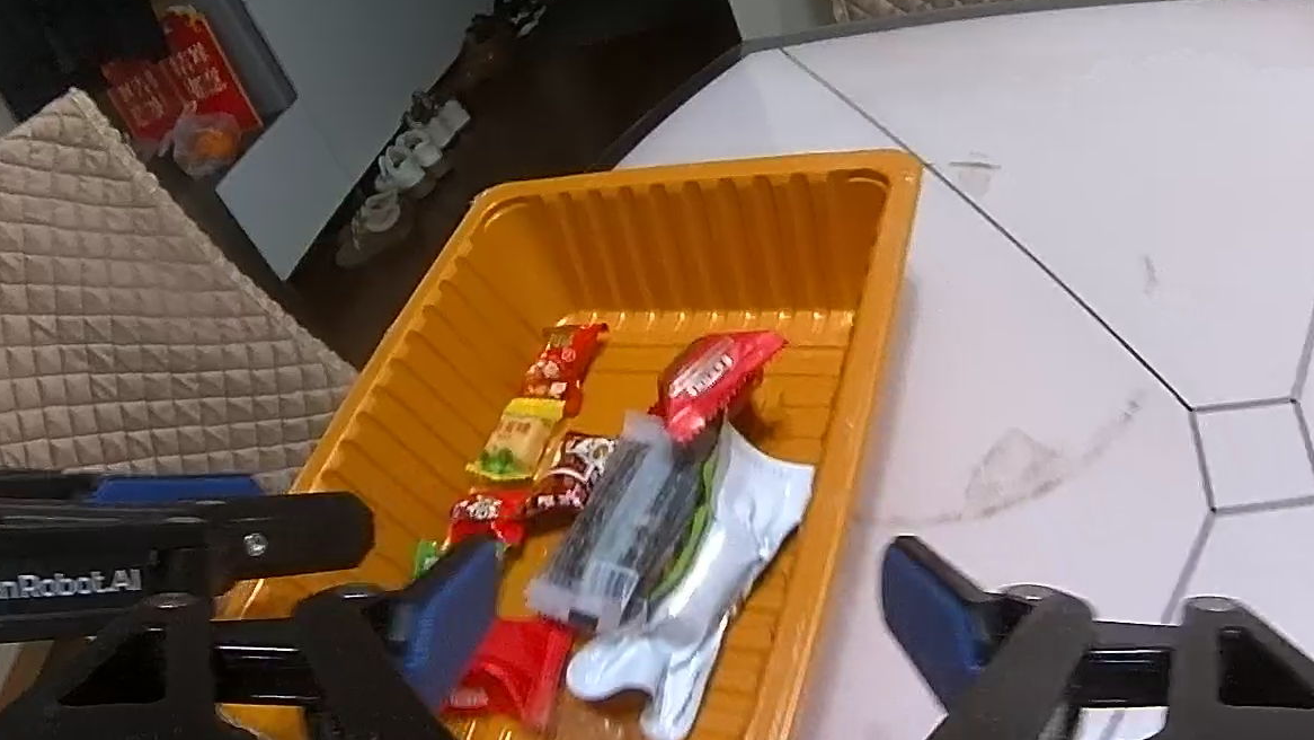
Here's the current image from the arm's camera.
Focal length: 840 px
closest to cam between the orange tray seen at 795,247 and the red candy seen at 720,364?
red candy
What's the real length of the red candy seen at 720,364, longest dimension? Give it in mm. Leave out the unit.
47
How far is the red candy seen at 720,364 from the orange tray seen at 795,247? Give it in mm. Leave out the unit.
80
